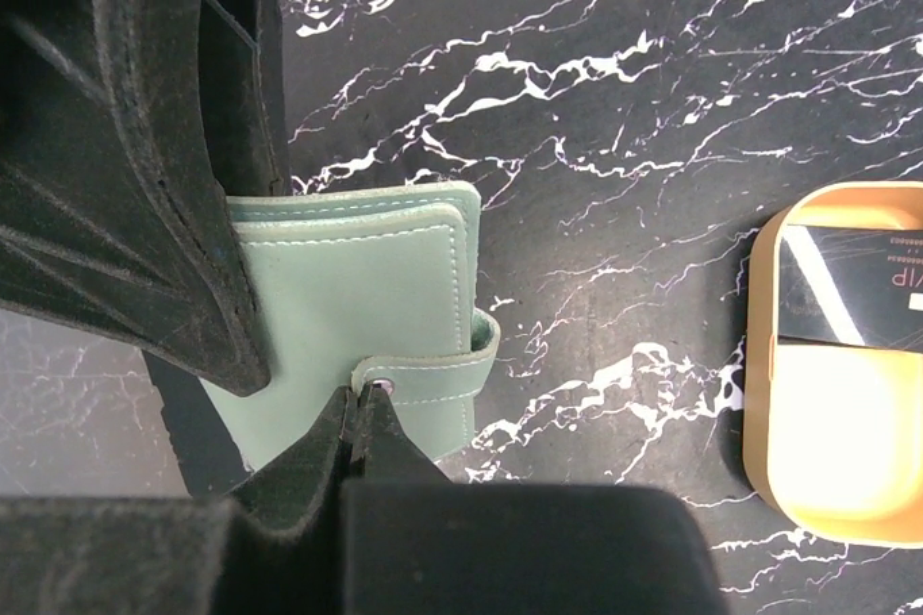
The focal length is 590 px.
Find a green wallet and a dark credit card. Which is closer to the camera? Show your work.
Green wallet: at (361, 257), depth ≈ 12.1 cm
Dark credit card: at (862, 277), depth ≈ 32.0 cm
Comparison: 12.1 < 32.0
Answer: green wallet
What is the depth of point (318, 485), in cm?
8.2
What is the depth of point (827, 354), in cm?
33.9
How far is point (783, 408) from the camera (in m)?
0.34
